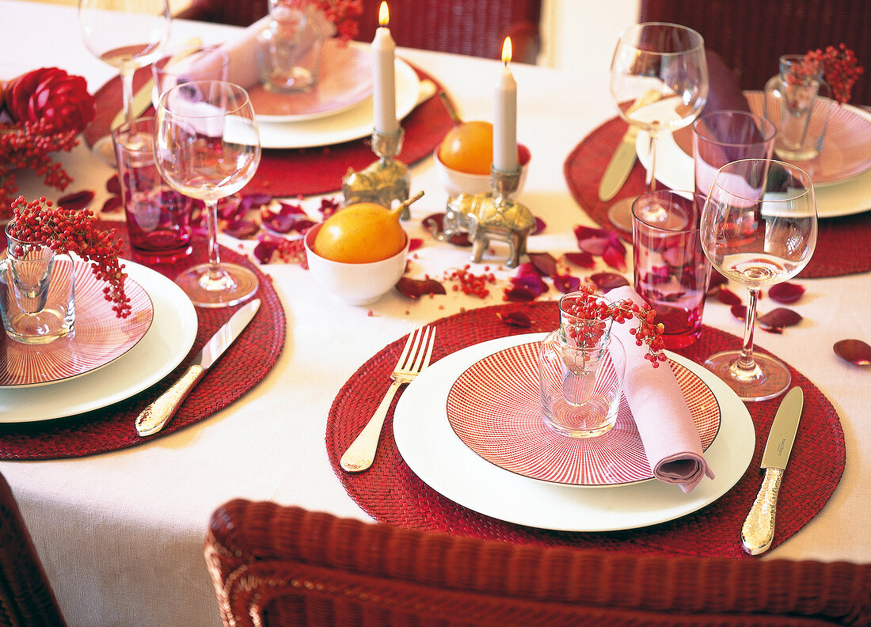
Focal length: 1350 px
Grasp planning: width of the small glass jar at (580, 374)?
6.4 centimeters
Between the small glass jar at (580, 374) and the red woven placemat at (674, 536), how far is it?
14.9 centimeters
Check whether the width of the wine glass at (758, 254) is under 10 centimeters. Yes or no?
yes
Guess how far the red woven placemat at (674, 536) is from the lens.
95.3 centimeters
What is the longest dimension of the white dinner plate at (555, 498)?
25.0 centimeters
